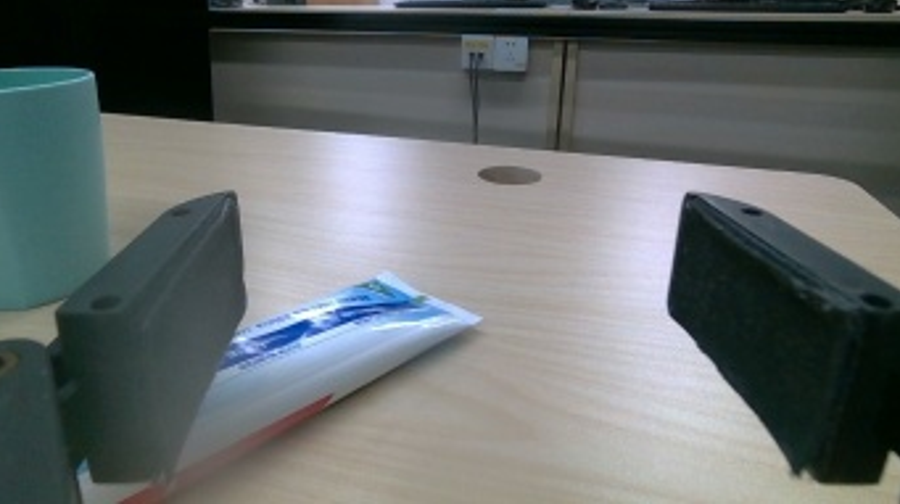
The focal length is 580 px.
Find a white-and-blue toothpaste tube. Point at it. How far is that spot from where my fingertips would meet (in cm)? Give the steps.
Where the fingertips would meet: at (453, 220), depth ≈ 11.2 cm
White-and-blue toothpaste tube: at (302, 357), depth ≈ 18.7 cm
Ahead = object depth - fingertip depth = 18.7 - 11.2 = 7.5 cm
Right of the fingertips ≈ -4.3 cm
Down from the fingertips ≈ 4.9 cm
Straight-line distance = √(ahead² + right² + down²) = √(7.5² + (-4.3)² + 4.9²) = 9.9 cm
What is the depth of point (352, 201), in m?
0.40
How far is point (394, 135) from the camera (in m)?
1.60
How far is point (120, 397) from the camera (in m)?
0.07
